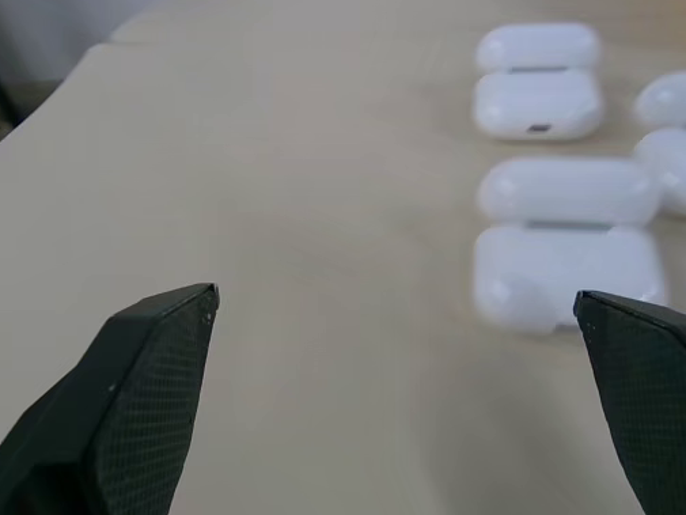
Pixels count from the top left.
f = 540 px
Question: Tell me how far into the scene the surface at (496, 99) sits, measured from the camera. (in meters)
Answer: Roughly 0.249 meters.

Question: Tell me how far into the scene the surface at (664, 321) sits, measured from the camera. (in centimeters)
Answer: Roughly 7.6 centimeters.

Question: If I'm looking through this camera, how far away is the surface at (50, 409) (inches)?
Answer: Roughly 2.4 inches.

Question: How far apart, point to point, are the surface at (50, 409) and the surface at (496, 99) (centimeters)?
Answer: Roughly 23.3 centimeters.

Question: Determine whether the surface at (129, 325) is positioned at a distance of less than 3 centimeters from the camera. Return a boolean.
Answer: False

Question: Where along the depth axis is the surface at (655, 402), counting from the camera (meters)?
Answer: Roughly 0.074 meters.

